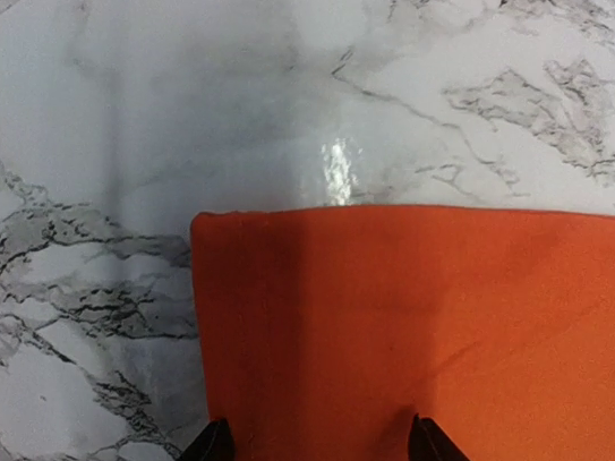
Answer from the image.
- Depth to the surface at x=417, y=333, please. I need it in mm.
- 97 mm
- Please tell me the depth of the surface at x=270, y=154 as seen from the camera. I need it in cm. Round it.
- 10 cm
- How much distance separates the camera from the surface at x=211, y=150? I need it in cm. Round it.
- 10 cm
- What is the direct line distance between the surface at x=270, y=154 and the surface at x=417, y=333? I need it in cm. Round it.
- 6 cm
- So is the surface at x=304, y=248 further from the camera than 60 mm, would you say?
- Yes
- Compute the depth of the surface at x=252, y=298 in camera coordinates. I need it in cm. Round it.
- 10 cm
